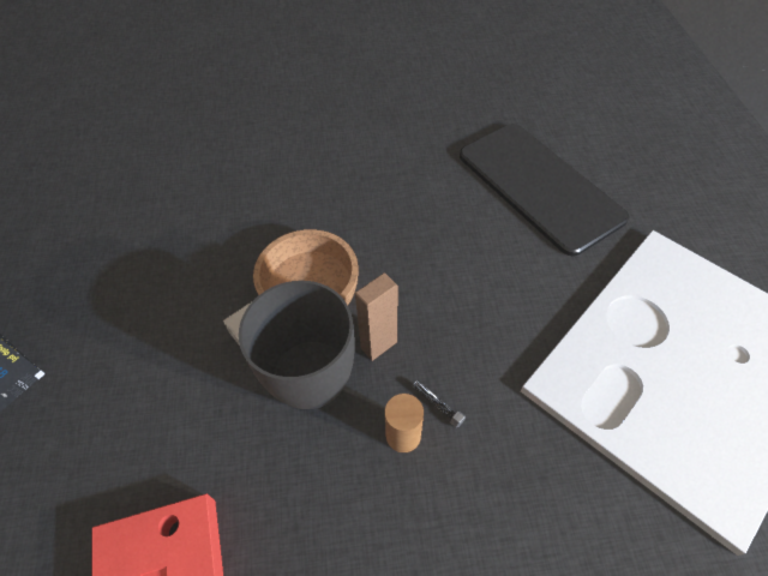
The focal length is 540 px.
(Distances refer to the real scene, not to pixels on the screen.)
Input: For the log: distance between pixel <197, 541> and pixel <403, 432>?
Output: approx. 5.3in
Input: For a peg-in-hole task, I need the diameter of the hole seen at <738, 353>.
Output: approx. 0.6in
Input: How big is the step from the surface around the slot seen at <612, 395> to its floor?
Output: approx. 0.2in
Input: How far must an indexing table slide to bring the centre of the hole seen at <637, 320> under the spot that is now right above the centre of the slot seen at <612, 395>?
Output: approx. 2.7in
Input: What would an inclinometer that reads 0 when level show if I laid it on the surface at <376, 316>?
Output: approx. 90 deg
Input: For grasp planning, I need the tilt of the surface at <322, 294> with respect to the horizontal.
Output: approx. 89 deg
